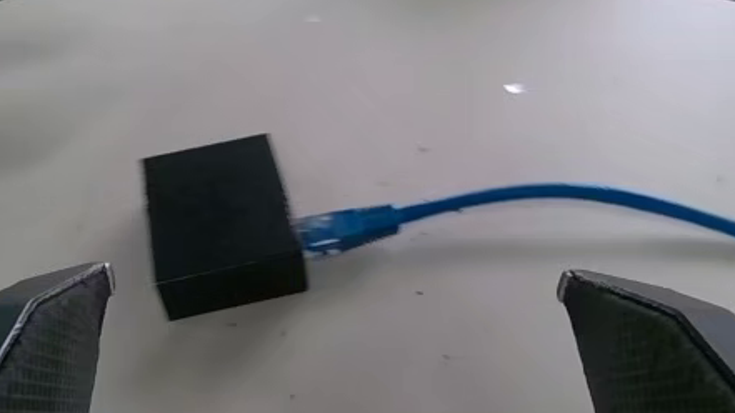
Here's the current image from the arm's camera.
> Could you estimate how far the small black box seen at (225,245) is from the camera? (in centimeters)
about 18.9 cm
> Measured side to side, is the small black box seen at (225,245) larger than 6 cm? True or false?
false
